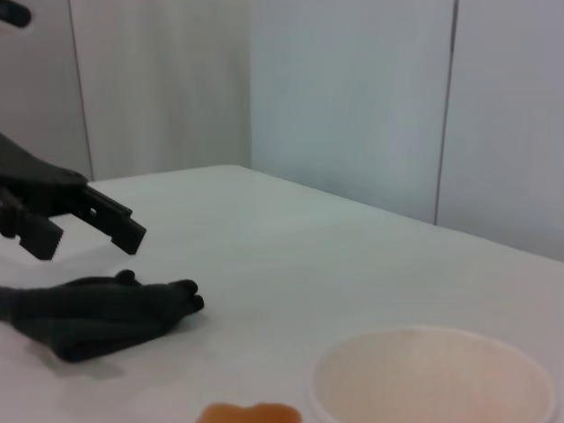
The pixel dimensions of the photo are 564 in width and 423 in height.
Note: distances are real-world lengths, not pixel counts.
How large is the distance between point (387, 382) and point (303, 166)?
51.1cm

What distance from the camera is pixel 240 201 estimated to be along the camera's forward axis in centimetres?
68.9

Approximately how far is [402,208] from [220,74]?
608 mm

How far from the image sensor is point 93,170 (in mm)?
1809

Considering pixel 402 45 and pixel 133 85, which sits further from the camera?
pixel 133 85

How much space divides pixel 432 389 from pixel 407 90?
40.2 centimetres

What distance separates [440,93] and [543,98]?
11.1 cm

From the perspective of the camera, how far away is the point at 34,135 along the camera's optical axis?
5.515ft

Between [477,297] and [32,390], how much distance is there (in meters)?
0.311

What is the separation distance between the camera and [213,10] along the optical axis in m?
1.106

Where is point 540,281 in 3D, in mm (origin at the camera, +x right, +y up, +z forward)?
(212, -57, 453)

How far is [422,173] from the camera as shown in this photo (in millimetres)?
628

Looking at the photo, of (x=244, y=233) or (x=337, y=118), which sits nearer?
(x=244, y=233)

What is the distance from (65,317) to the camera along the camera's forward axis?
0.359 meters

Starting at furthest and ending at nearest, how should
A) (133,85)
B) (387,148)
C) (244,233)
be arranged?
(133,85) > (387,148) > (244,233)

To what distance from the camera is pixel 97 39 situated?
62.24 inches

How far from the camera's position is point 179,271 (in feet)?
1.570

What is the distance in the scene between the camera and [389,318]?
0.390m

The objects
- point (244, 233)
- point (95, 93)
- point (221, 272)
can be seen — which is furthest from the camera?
point (95, 93)

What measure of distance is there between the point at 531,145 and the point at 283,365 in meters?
0.343

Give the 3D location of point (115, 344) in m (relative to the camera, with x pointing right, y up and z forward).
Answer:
(-0.104, -0.083, 0.345)

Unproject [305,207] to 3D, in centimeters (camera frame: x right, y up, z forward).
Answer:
(2.8, 0.4, 65.8)
